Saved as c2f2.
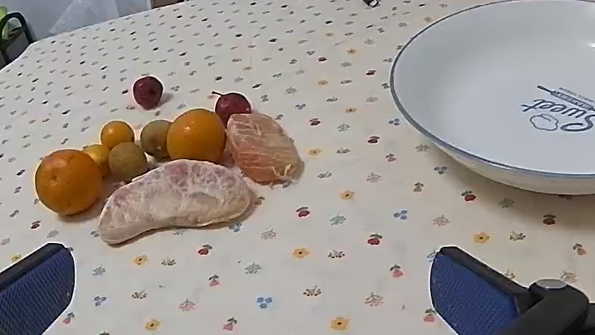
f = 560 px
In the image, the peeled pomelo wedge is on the left.
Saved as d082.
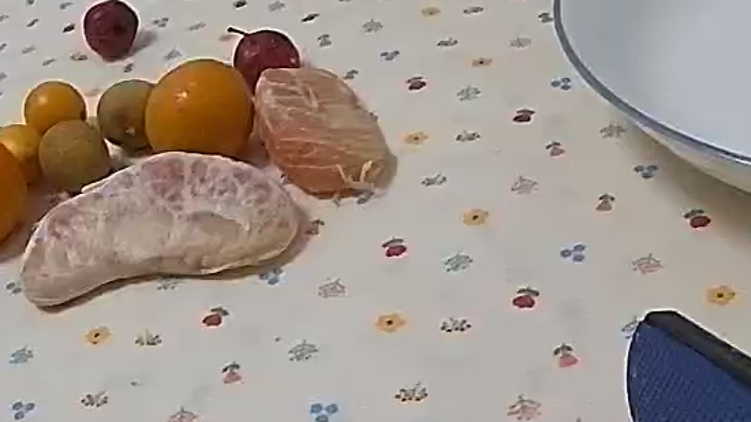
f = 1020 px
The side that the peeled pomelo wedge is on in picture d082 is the left.
